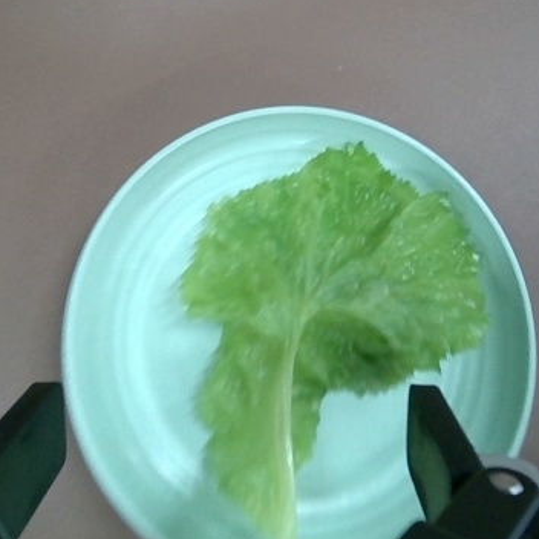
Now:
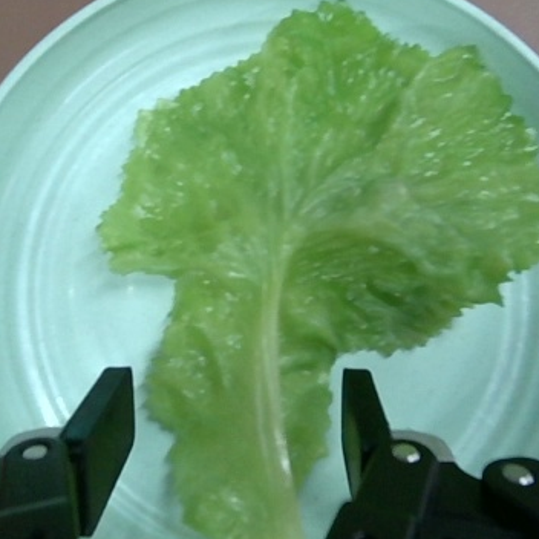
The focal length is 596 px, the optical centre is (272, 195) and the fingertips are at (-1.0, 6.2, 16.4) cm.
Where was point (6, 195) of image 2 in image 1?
[118, 253]
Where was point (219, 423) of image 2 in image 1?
[246, 428]
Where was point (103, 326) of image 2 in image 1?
[170, 352]
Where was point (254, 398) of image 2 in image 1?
[273, 415]
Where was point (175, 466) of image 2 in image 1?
[211, 453]
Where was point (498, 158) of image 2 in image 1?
[451, 273]
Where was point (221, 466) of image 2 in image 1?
[245, 456]
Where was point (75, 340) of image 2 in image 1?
[150, 358]
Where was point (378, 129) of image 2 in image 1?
[374, 240]
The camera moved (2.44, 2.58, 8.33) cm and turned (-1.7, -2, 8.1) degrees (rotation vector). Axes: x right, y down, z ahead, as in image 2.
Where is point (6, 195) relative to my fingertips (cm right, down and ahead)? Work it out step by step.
Match in image 1: (118, 253)
Lens distortion: small
Corrected for the turn = (118, 253) rotated by (1.7, 2, -8.1) degrees = (149, 254)
Shift in x = 149 - 6 = 143 px
Pixels from centre = 149 - 272 = -123 px
Depth = (focal length * move right - pixels from centre * move ahead) / shift = (596 * 2.44 - (-123) * 8.33) / 143 = (1454.24 - (-1024.59)) / 143 = 2478.83 / 143 = 17.3 cm
Right of the camera = (x - centre x) * depth / focal length = (6 - 272) * 17.3 / 596 = -7.7 cm
Down from the camera = (y - centre y) * depth / focal length = (195 - 195) * 17.3 / 596 = 0.0 cm
From the fingertips = (right, down, depth) - fingertips = (-7.7, 0.0, 17.3) - (-1.0, 6.2, 16.4) = (-6.7, -6.2, 0.9) cm
Is that point where the fingertips would close? no
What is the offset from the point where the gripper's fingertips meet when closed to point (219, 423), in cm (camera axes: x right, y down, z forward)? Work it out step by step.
Match in image 1: (246, 428)
Lens distortion: small
Corrected for the turn = (246, 428) rotated by (1.7, 2, -8.1) degrees = (298, 408)
Shift in x = 298 - 219 = 79 px
Pixels from centre = 298 - 272 = 26 px
Depth = (focal length * move right - pixels from centre * move ahead) / shift = (596 * 2.44 - 26 * 8.33) / 79 = (1454.24 - 216.58) / 79 = 1237.66 / 79 = 15.7 cm
Right of the camera = (x - centre x) * depth / focal length = (219 - 272) * 15.7 / 596 = -1.4 cm
Down from the camera = (y - centre y) * depth / focal length = (423 - 195) * 15.7 / 596 = 6.0 cm
From the fingertips = (right, down, depth) - fingertips = (-1.4, 6.0, 15.7) - (-1.0, 6.2, 16.4) = (-0.4, -0.2, -0.7) cm
Is that point where the fingertips would close? yes
